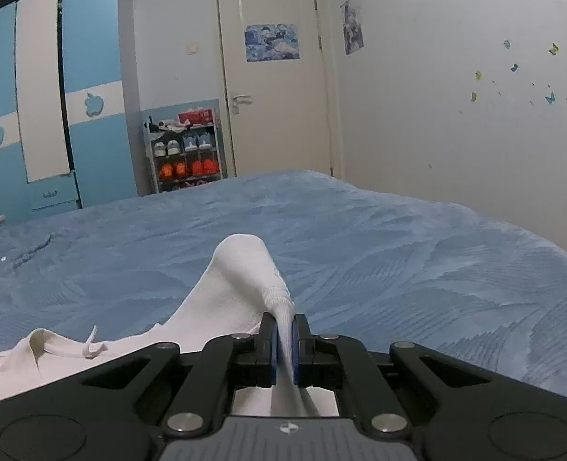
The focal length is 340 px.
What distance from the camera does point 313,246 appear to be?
51.2cm

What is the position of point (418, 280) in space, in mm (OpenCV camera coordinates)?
(144, 53, 355)

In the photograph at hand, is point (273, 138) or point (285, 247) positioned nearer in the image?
point (285, 247)

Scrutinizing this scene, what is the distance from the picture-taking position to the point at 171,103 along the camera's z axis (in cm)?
237.0

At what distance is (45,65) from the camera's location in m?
1.59

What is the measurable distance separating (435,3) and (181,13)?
1.81m

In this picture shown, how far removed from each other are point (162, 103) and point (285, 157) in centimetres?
101.9

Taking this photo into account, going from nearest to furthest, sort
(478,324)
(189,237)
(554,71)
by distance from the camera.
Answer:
1. (478,324)
2. (189,237)
3. (554,71)

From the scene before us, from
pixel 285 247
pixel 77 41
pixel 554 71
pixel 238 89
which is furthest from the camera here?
pixel 238 89

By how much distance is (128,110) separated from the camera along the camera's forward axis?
194.6cm

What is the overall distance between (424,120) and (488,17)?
2.210 feet

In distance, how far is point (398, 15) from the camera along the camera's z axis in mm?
1647

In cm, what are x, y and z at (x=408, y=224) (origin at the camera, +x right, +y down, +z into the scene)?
(19.1, -1.0, 51.9)

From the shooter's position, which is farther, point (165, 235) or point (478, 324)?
point (165, 235)

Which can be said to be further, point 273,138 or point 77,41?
point 273,138

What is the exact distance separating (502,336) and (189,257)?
45.5 cm

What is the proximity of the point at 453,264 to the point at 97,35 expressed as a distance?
7.190 ft

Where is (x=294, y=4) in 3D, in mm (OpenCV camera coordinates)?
(83, -1816, 2415)

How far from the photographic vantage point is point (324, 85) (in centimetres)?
264.5

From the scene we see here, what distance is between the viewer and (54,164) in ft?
5.81

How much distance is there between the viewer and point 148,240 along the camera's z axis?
2.226 ft

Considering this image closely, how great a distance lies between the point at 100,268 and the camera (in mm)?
559

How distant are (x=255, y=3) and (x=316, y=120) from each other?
3.572ft
